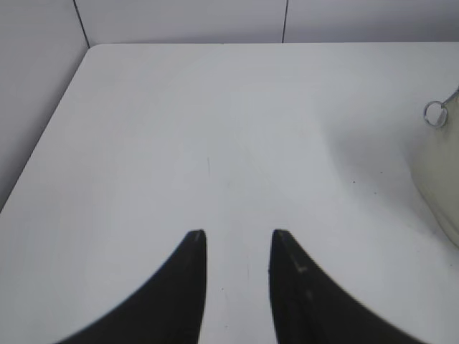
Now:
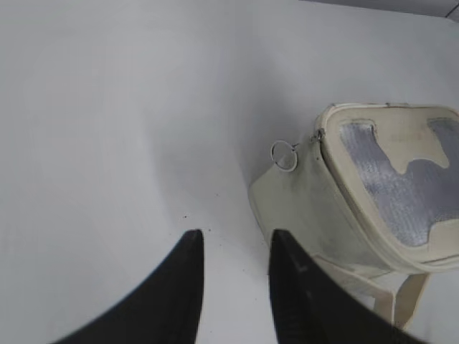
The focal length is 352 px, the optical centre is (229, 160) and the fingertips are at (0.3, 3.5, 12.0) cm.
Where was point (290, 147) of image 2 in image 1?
[440, 106]
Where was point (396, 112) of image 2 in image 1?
out of view
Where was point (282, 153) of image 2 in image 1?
[434, 114]
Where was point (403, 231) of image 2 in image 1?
out of view
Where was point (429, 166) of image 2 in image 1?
out of view
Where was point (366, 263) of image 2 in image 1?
out of view
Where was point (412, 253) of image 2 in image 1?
out of view
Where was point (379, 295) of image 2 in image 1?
out of view
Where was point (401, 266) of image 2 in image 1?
out of view
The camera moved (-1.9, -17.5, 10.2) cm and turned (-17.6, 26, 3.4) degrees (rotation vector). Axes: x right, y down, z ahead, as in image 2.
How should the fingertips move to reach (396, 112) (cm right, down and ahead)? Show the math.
Match in image 1: out of view, so can't triangulate
Depth by eye ≈ 32.6 cm
Right of the camera ≈ 15.4 cm
Down from the camera ≈ -4.3 cm
Offset = (right, down, depth) - fingertips = (15.4, -4.3, 32.6) - (0.3, 3.5, 12.0) = (15.1, -7.8, 20.6) cm
Is that point where the fingertips would close? no
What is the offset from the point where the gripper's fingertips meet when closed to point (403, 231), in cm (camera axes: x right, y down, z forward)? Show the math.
Match in image 1: out of view, so can't triangulate
Depth by eye ≈ 27.5 cm
Right of the camera ≈ 13.4 cm
Down from the camera ≈ 5.5 cm
Offset = (right, down, depth) - fingertips = (13.4, 5.5, 27.5) - (0.3, 3.5, 12.0) = (13.1, 2.0, 15.5) cm
Is that point where the fingertips would close? no
